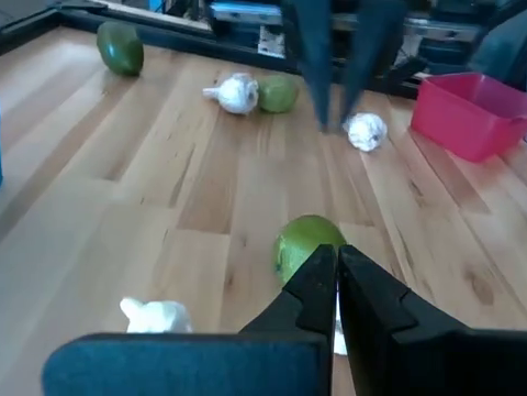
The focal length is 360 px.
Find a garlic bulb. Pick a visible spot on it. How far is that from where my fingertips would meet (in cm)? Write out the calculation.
Where the fingertips would meet: pixel (339, 263), depth ≈ 11.0 cm
Garlic bulb: pixel (234, 94), depth ≈ 38.9 cm
Ahead = object depth - fingertip depth = 38.9 - 11.0 = 27.9 cm
Right of the fingertips ≈ -8.9 cm
Down from the fingertips ≈ -13.6 cm
Total distance = √(ahead² + right² + down²) = √(27.9² + (-8.9)² + (-13.6)²) = 32.3 cm
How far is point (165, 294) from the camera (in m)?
0.21
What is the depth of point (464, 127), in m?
0.44
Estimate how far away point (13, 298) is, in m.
0.19
